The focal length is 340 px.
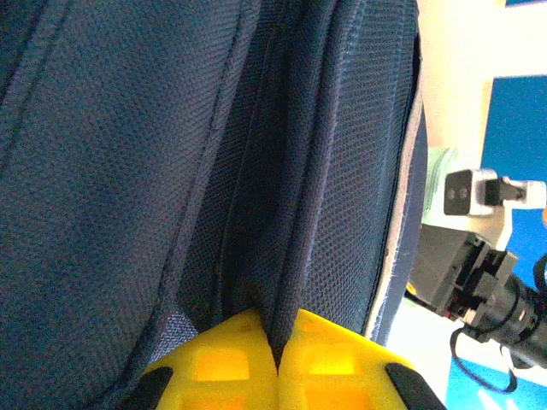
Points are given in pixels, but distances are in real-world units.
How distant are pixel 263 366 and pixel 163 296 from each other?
0.082ft

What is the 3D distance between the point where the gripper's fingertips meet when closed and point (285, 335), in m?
0.02

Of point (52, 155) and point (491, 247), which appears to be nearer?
point (52, 155)

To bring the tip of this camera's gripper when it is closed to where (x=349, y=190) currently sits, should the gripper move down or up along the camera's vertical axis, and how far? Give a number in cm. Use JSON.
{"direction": "up", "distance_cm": 3.9}

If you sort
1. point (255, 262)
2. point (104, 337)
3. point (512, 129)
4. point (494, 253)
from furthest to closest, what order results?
point (512, 129) → point (494, 253) → point (255, 262) → point (104, 337)

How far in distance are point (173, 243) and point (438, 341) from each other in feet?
2.54

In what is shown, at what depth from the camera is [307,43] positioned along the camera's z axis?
7.8 centimetres

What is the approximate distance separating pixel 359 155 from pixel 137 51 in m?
0.06

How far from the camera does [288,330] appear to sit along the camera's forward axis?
7.6 cm

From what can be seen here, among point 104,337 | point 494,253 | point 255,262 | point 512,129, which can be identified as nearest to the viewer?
point 104,337

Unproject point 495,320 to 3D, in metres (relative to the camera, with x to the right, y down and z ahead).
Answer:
(0.176, 0.092, 0.264)

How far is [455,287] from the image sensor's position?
9.63 inches

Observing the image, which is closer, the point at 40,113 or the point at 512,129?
the point at 40,113

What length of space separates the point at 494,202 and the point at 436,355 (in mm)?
558

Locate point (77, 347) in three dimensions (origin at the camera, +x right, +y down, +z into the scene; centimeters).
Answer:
(-3.6, 2.6, 6.0)

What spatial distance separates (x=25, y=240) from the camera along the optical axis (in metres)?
0.06

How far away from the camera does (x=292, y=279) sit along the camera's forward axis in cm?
7.4

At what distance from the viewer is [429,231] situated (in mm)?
245

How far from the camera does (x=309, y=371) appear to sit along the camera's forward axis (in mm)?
63

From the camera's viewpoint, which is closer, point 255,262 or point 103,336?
point 103,336

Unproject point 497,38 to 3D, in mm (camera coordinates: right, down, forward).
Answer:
(379, -281, 563)

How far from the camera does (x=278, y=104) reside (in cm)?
8.9

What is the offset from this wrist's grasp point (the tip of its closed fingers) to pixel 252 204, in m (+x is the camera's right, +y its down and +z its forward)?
(-0.008, -0.035, 0.002)

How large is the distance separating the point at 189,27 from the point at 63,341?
0.07 m

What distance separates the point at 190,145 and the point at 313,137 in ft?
0.09

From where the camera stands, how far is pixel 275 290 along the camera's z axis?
0.08m

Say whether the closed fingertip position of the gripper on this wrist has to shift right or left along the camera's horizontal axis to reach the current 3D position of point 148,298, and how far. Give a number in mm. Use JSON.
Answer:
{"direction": "left", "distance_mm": 27}
